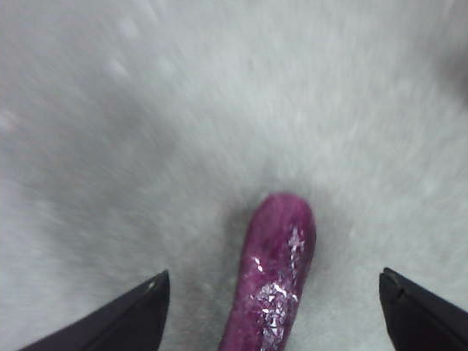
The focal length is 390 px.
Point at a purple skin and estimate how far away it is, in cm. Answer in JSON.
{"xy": [280, 245], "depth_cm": 21.2}
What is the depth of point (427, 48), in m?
0.28
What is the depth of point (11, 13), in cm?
30.0
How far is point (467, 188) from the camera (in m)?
0.25
